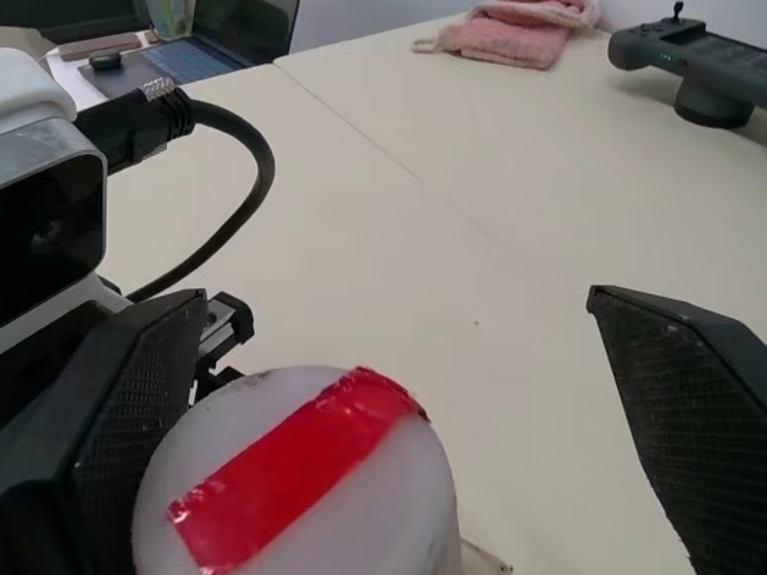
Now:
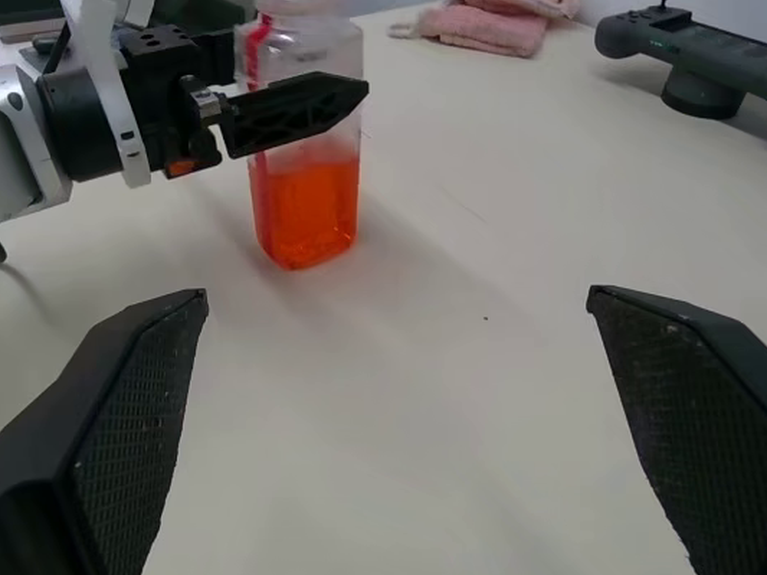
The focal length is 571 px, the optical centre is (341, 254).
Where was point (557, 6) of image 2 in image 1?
[577, 16]
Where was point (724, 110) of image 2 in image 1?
[733, 120]
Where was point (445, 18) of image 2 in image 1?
[466, 32]
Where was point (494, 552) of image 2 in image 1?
[466, 522]
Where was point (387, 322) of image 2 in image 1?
[392, 327]
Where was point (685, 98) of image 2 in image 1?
[695, 109]
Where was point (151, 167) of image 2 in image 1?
moved
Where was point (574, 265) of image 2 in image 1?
[566, 275]
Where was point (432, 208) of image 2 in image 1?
[440, 222]
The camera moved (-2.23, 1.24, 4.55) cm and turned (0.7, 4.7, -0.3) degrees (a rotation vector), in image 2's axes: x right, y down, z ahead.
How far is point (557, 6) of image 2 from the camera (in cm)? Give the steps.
In image 1: (577, 16)
Lens distortion: small
Corrected for the turn = (577, 16) rotated by (-0.7, -4.7, 0.3) degrees = (524, 32)
Shift in x = 524 - 557 = -33 px
Pixels from centre = 524 - 341 = 183 px
Depth = (focal length * move right - pixels from centre * move ahead) / shift = (571 * (-2.23) - 183 * 4.55) / (-33) = (-1273.33 - 832.65) / (-33) = -2105.98 / (-33) = 63.8 cm
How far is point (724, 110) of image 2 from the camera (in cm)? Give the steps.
In image 1: (733, 120)
Lens distortion: small
Corrected for the turn = (733, 120) rotated by (-0.7, -4.7, 0.3) degrees = (667, 136)
Shift in x = 667 - 724 = -57 px
Pixels from centre = 667 - 341 = 326 px
Depth = (focal length * move right - pixels from centre * move ahead) / shift = (571 * (-2.23) - 326 * 4.55) / (-57) = (-1273.33 - 1483.3) / (-57) = -2756.63 / (-57) = 48.4 cm
